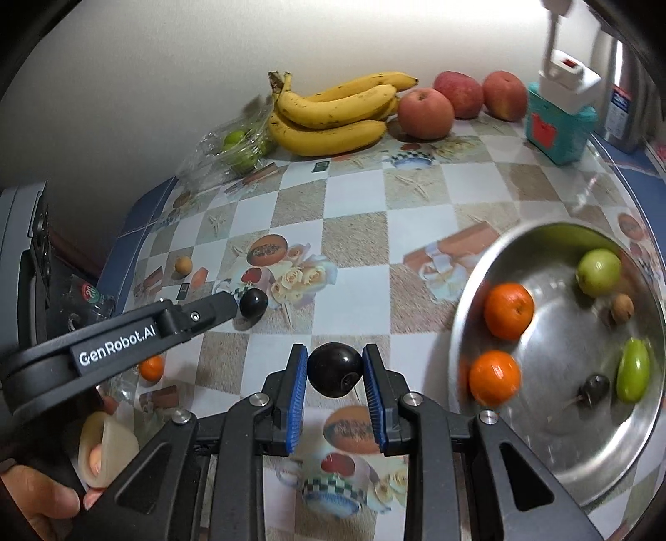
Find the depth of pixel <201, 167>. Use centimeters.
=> It's 34.9 centimeters away.
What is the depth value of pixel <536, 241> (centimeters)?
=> Somewhere near 15.7 centimeters.
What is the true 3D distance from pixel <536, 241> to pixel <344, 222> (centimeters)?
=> Around 18.5 centimeters, point to point.
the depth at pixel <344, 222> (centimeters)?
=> The camera is 25.5 centimeters from pixel <344, 222>.
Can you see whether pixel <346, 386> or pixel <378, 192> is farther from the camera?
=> Pixel <378, 192>, by depth.
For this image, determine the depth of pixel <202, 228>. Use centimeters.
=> I'd estimate 33.9 centimeters.
